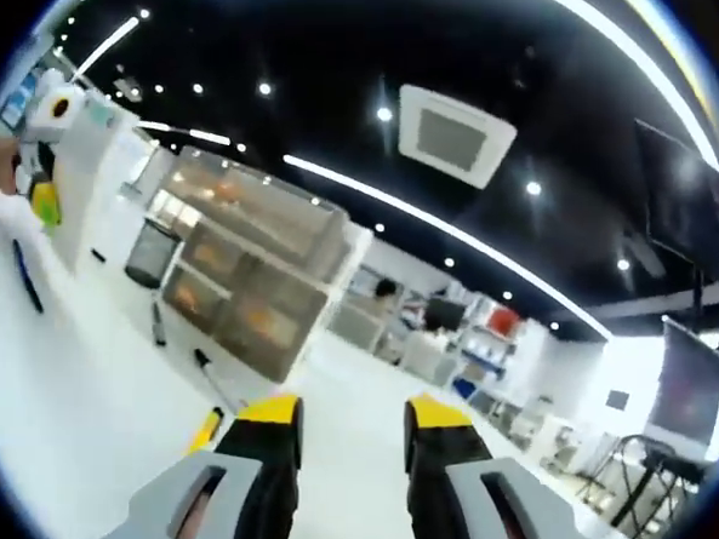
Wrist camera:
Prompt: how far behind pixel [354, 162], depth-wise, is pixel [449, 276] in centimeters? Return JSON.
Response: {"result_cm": 177}

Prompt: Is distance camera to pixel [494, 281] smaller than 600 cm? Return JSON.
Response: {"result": true}

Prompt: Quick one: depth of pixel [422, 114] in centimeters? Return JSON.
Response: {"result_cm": 180}

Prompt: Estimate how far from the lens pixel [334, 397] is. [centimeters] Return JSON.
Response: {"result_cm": 36}

